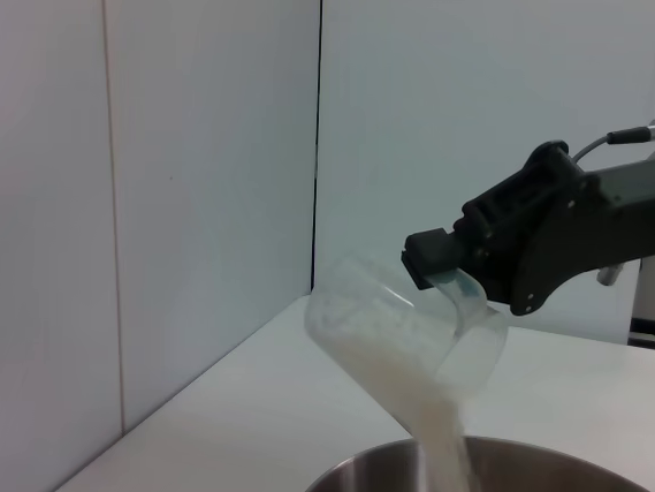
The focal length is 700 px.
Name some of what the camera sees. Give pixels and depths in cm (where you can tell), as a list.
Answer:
- falling rice [444, 455]: 41.8 cm
- tilted cup [404, 340]

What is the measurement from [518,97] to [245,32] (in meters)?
0.318

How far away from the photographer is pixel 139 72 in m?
0.551

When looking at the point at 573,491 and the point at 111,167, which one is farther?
the point at 111,167

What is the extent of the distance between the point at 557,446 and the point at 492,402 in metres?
0.083

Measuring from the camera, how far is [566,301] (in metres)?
0.839

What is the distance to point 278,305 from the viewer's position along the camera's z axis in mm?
873

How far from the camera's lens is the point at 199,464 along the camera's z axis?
22.13 inches

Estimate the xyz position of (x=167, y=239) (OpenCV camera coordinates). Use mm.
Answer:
(-142, -6, 621)

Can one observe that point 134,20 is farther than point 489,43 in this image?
No

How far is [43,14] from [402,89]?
480 mm

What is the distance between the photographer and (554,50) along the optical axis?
774 mm

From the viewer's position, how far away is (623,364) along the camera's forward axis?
0.762 m

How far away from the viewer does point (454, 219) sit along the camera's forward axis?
0.865 m

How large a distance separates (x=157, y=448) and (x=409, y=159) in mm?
463

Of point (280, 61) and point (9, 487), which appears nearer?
point (9, 487)

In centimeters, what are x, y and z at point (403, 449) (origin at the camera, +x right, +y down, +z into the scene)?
(4.5, 12.2, 42.3)

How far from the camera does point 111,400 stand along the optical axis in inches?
22.74
